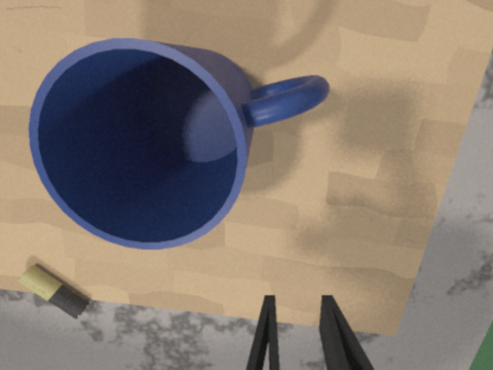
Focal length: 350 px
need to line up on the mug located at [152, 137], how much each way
7.7 centimetres to the left, 1.0 centimetres up

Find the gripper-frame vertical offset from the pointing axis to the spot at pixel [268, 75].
4.6 centimetres up

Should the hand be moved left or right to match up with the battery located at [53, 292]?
left

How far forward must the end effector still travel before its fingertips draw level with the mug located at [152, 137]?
approximately 14.3 centimetres

